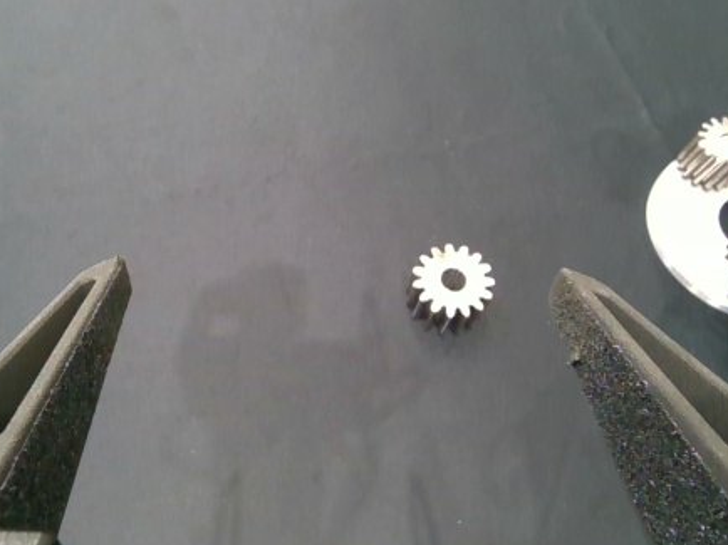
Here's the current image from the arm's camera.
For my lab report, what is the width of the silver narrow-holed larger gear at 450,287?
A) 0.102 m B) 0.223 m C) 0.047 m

C) 0.047 m

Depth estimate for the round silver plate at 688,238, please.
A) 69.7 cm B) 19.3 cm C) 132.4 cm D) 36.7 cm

D) 36.7 cm

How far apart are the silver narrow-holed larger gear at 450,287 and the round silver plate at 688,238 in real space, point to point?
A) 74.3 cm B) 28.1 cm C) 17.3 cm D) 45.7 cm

C) 17.3 cm

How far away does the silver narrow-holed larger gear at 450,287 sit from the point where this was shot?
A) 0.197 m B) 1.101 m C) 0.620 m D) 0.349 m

D) 0.349 m

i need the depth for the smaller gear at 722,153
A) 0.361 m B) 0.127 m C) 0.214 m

A) 0.361 m

